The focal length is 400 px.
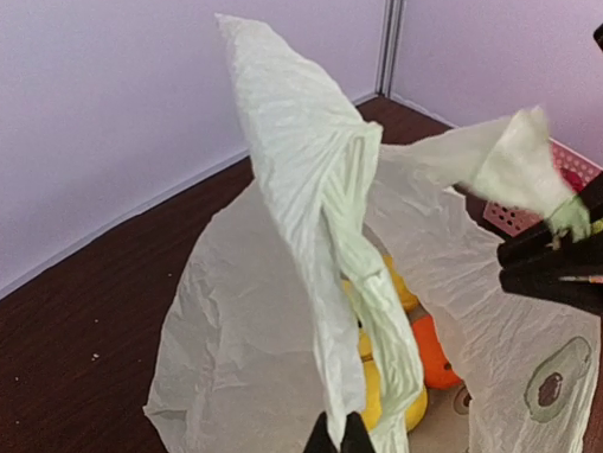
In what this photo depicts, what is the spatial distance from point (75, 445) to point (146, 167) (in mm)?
392

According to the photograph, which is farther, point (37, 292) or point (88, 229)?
point (88, 229)

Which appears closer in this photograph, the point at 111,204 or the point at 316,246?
the point at 316,246

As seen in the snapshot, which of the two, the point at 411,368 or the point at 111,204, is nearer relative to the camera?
the point at 411,368

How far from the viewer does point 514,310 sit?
225 millimetres

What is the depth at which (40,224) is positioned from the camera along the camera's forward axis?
47.5 centimetres

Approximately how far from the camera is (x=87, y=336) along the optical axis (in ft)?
1.361

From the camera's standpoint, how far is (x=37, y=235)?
0.477 m

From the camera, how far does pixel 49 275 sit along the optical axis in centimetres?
47.7

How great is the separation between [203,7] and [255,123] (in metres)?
0.483

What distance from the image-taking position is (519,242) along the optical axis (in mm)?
165

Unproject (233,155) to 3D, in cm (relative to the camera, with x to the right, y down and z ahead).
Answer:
(-11.7, -12.1, 67.6)

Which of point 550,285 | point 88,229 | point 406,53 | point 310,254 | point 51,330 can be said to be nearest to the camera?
point 310,254

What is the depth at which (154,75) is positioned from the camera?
0.499m

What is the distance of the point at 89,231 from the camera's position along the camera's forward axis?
53.6cm

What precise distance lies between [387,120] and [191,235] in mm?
461

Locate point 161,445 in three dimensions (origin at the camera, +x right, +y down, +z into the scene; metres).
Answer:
(-0.138, 0.209, 0.331)

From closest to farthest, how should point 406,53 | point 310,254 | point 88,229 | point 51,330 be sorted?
point 310,254, point 51,330, point 88,229, point 406,53

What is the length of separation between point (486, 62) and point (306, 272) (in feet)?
2.525

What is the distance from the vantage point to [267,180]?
0.342 feet

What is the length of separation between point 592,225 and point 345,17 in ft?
2.229

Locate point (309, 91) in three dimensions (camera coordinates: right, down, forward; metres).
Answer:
(0.002, -0.043, 0.122)

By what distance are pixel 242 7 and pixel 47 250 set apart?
1.487 feet
